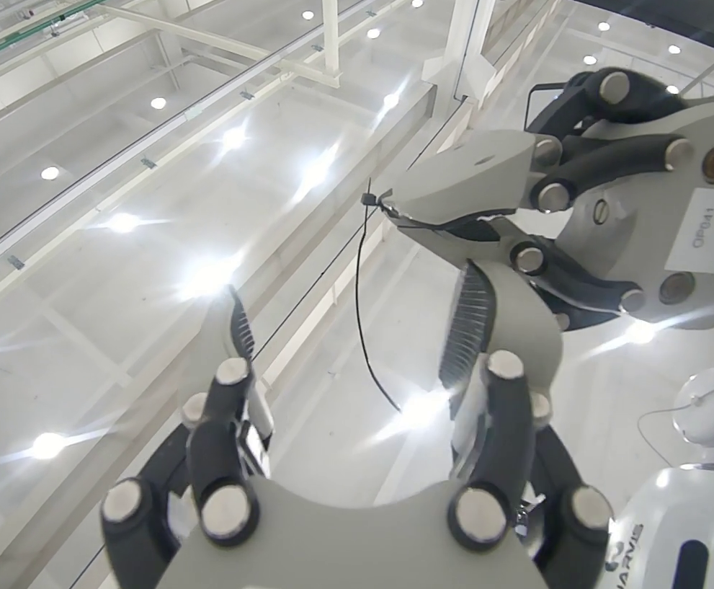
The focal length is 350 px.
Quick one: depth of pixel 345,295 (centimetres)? That's 376.0 cm.
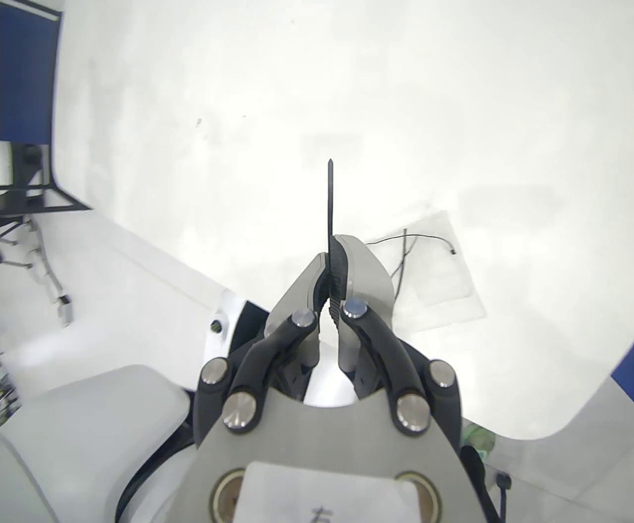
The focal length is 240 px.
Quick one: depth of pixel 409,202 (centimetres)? That's 22.8 cm.
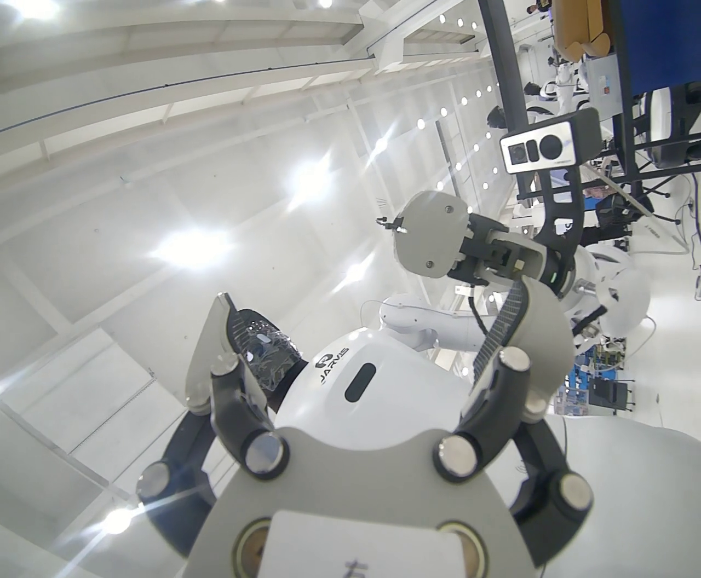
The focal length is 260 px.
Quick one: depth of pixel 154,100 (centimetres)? That's 224.3 cm.
